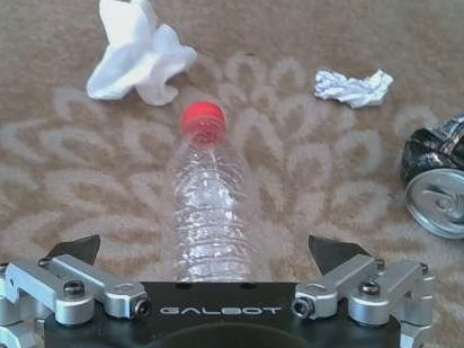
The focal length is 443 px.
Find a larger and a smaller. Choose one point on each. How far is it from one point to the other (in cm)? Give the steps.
Larger: at (135, 53), depth: about 37.6 cm
Smaller: at (352, 87), depth: about 40.1 cm
Difference in the image plane: about 19.7 cm
Depth difference = 40.1 - 37.6 = 2.5 cm
Straight-line distance = sqrt(difference in the image plane^2 + depth difference^2) = sqrt(19.7^2 + 2.5^2) = 19.9 cm
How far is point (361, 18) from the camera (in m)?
0.521
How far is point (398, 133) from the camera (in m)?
0.390
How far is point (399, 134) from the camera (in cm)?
38.9
